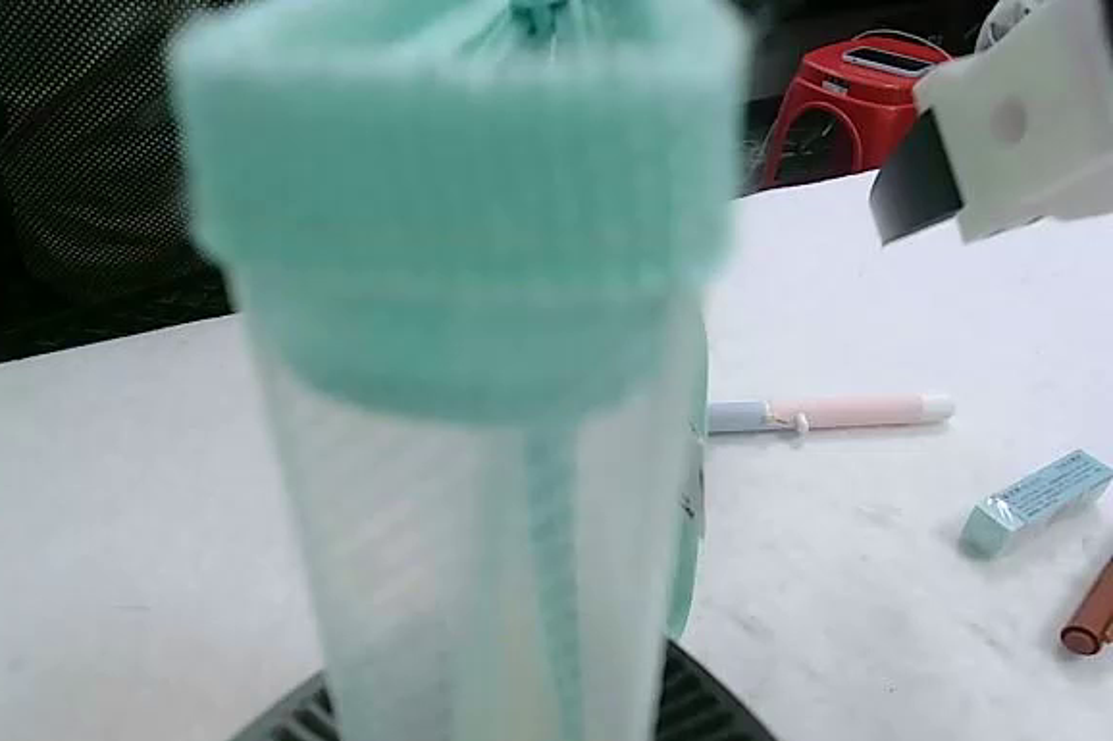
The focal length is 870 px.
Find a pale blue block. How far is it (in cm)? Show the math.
Position in the image: (1036, 499)
Opposite edges: (1020, 480), (1046, 525)
Apparent size = √((1046 − 1020)² + (525 − 480)²) = 52 px
Physical size ≈ 1.6 cm
Depth = focal length × physical size / apparent size = 870 × 1.6 / 52 = 26.8 cm
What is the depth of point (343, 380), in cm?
10.9
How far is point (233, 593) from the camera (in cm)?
30.1
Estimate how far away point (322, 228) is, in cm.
9.8
